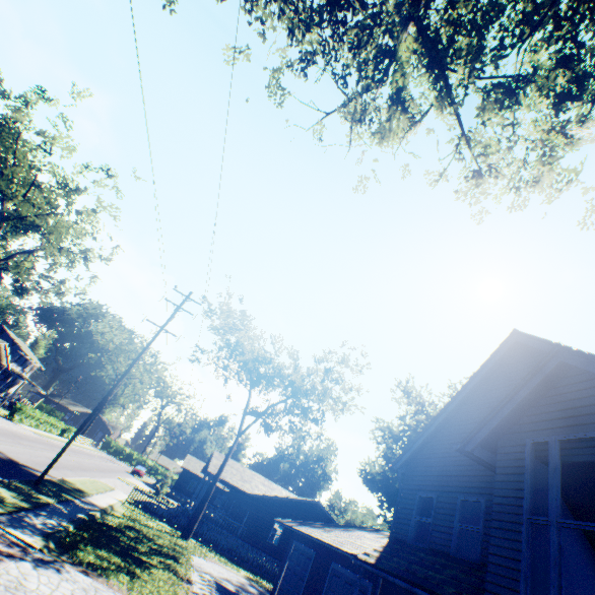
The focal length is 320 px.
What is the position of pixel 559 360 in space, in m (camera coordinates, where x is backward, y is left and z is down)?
(-7.25, -5.90, 1.45)

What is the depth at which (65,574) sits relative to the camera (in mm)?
8014

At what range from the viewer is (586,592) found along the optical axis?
1249cm

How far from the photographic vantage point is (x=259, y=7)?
11243mm

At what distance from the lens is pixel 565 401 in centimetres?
716

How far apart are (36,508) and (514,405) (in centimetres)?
1572

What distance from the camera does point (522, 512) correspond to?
21.8ft

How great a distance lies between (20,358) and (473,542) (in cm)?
7458

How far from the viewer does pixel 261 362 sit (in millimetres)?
30350

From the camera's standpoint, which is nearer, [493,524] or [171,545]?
[493,524]

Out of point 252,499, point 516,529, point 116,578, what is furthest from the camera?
point 252,499

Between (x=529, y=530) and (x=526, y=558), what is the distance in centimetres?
51

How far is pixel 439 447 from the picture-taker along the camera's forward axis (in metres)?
11.7

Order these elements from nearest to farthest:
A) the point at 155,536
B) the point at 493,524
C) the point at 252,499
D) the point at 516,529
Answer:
the point at 516,529 < the point at 493,524 < the point at 155,536 < the point at 252,499

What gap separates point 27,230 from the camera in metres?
33.6

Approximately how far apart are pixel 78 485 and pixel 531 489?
23.2m

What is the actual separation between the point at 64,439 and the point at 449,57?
6140 centimetres

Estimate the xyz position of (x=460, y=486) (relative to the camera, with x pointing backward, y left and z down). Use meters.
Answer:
(-9.88, -5.07, 5.91)

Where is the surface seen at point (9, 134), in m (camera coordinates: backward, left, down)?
(-25.05, 21.77, -12.24)

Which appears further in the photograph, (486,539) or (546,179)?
(486,539)

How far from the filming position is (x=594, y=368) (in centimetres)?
644

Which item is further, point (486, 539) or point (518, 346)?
point (518, 346)

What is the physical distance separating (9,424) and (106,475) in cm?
997
